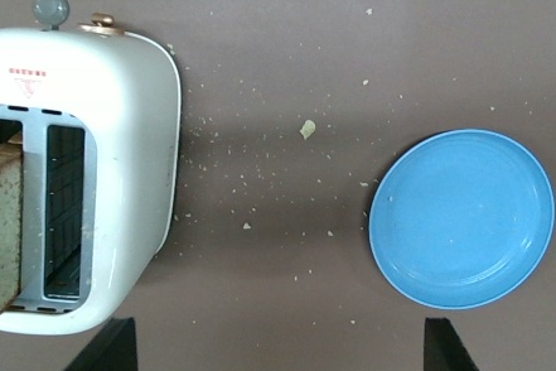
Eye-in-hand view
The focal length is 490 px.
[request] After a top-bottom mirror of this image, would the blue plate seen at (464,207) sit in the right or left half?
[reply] right
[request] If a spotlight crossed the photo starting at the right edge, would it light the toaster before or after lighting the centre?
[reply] after
